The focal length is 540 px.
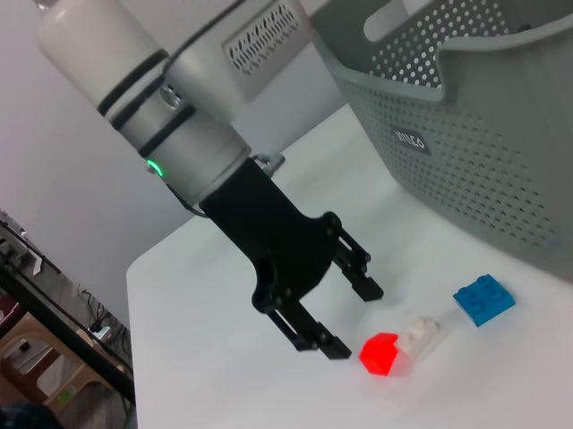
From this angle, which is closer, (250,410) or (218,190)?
(218,190)

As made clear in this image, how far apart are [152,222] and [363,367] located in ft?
1.712

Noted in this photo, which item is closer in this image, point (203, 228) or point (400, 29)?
point (400, 29)

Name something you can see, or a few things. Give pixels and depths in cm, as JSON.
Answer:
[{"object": "red block", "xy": [380, 351], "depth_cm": 40.2}]

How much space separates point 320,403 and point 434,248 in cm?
16.3

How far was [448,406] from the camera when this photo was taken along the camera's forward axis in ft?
1.145

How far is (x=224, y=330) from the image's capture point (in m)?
0.550

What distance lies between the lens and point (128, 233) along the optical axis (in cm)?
84.2

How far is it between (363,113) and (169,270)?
36.8cm

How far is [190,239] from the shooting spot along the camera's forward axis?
765mm

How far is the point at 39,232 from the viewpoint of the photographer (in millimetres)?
807

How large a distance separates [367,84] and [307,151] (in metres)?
0.368

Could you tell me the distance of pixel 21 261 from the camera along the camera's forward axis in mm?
3680

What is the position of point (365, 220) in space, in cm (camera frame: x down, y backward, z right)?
(0.3, -56.0, 7.7)

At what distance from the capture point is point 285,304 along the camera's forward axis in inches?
14.19

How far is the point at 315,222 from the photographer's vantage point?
376mm

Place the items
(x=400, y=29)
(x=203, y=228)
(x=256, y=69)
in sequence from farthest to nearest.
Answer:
(x=203, y=228)
(x=400, y=29)
(x=256, y=69)

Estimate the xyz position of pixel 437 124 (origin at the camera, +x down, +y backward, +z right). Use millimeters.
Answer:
(-60, -349, 93)
